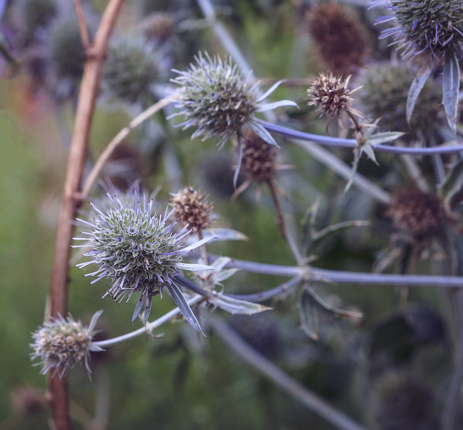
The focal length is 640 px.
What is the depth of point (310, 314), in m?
0.108
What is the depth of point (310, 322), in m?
0.108
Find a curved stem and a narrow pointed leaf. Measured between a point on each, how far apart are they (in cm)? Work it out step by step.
Curved stem: pixel (148, 325), depth ~ 9.1 cm
Narrow pointed leaf: pixel (450, 90), depth ~ 9.6 cm
Difference in the image plane ~ 5.6 cm
Depth difference = 9.6 - 9.1 = 0.5 cm
Straight-line distance = sqrt(difference in the image plane**2 + depth difference**2) = sqrt(5.6**2 + 0.5**2) = 5.6 cm
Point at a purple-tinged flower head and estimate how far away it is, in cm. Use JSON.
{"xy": [135, 251], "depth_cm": 8.5}
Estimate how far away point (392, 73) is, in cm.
11.3
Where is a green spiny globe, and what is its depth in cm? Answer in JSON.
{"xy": [394, 99], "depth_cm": 11.1}
